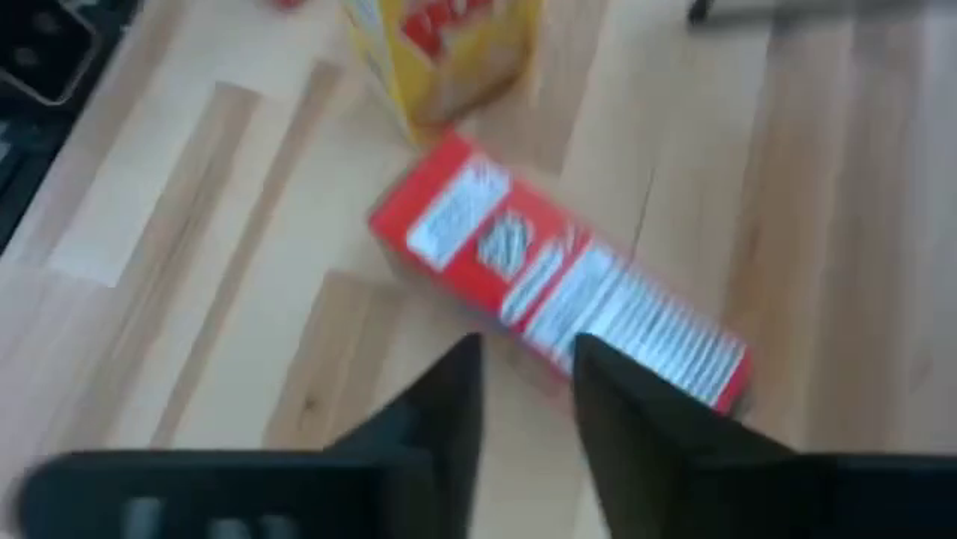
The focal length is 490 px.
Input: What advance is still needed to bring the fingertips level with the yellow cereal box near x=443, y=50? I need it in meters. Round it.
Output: 0.10 meters along the approach axis.
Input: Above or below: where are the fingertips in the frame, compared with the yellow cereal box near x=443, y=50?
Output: In the frame, the fingertips are below the yellow cereal box near x=443, y=50.
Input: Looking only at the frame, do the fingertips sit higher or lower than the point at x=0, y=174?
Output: The fingertips are lower in the frame.
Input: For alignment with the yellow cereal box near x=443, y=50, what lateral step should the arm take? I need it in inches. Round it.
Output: 1 inch to the left.
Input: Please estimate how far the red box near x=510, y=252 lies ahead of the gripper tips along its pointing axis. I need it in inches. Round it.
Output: Looks like 3 inches.
